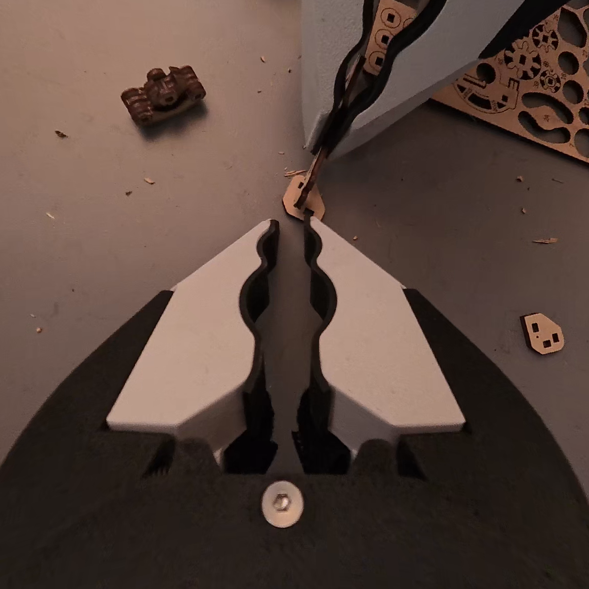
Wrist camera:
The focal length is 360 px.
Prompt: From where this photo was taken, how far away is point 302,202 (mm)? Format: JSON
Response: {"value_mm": 150}

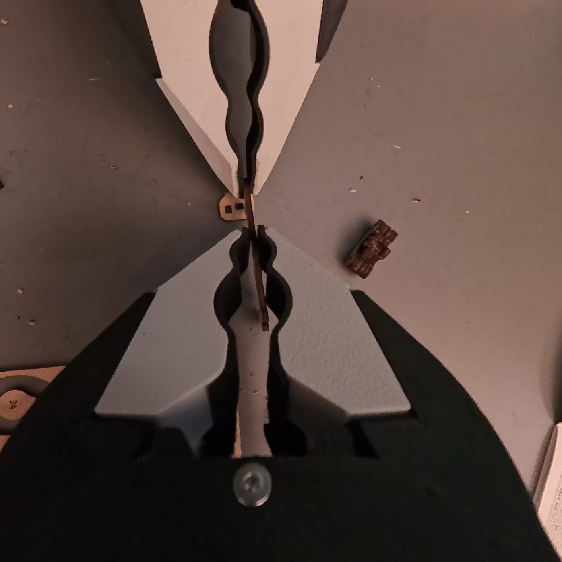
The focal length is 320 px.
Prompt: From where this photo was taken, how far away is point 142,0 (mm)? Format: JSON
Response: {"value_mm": 92}

